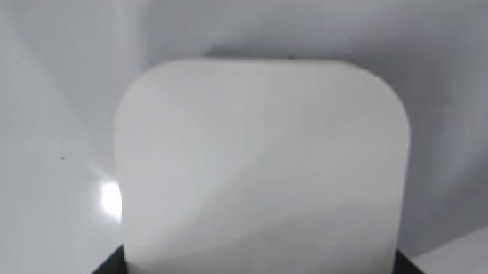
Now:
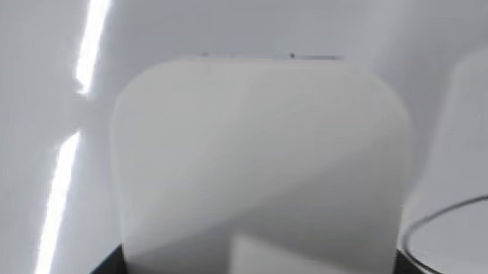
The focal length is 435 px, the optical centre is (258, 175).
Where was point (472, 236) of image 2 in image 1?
out of view
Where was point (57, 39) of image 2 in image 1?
out of view
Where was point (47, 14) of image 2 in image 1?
out of view
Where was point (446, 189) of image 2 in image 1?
out of view
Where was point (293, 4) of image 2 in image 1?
out of view
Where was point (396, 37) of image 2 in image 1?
out of view
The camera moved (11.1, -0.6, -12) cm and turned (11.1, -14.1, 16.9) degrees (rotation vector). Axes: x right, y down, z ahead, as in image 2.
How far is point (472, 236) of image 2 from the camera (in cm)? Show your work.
Same point in image 1: out of view, so can't triangulate
Estimated depth ≈ 19.9 cm
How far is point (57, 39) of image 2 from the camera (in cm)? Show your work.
Same point in image 1: out of view, so can't triangulate
Estimated depth ≈ 20.9 cm
